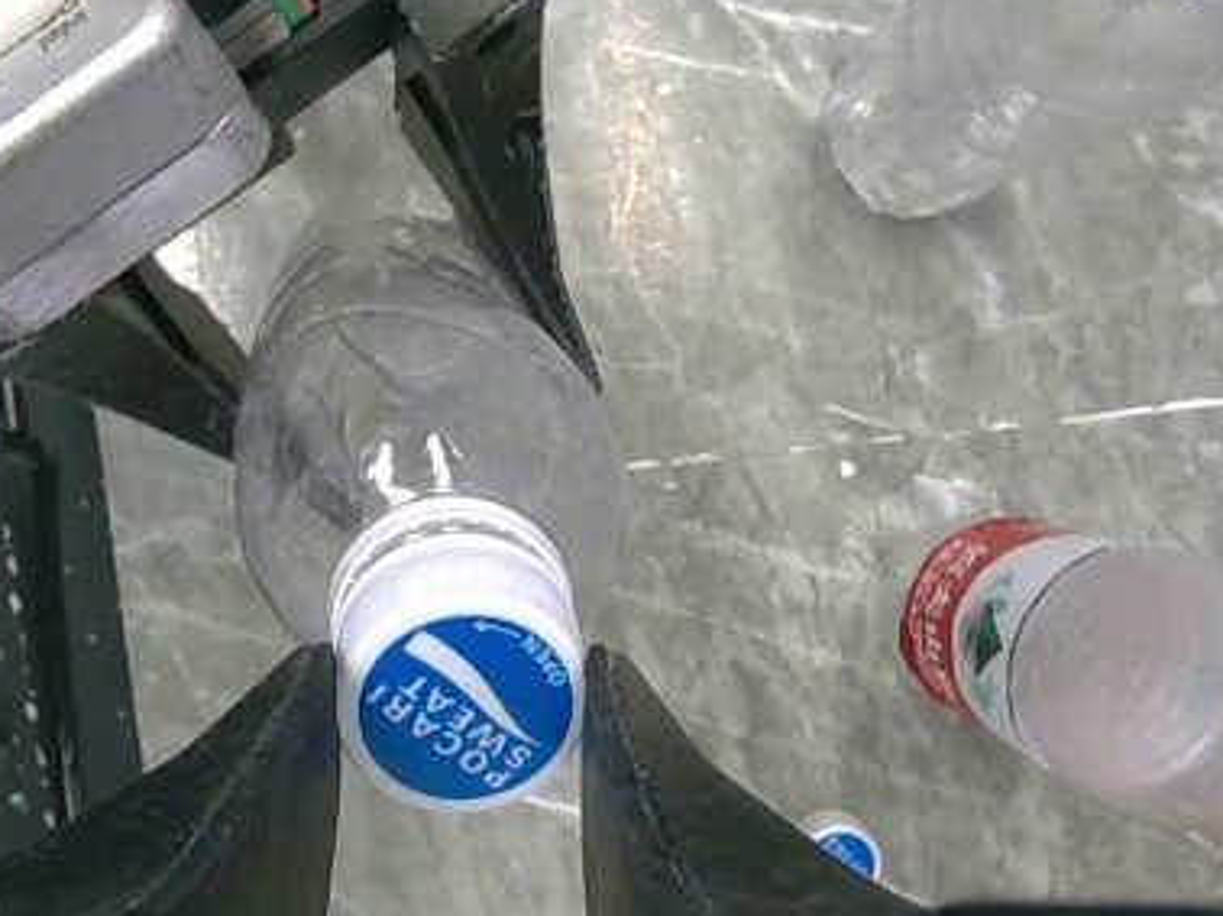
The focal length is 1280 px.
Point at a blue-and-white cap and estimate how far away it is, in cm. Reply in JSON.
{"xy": [461, 652], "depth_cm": 13.6}
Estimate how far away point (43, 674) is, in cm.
44.5
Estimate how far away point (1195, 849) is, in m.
0.453
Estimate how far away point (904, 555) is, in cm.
44.2
